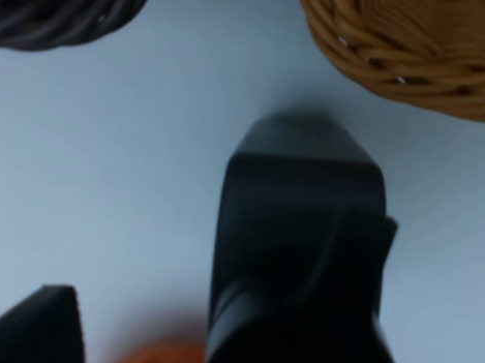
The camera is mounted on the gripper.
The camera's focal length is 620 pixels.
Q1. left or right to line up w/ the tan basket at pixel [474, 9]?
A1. Right.

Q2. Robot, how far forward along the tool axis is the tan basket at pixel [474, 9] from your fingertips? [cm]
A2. 11.1 cm.

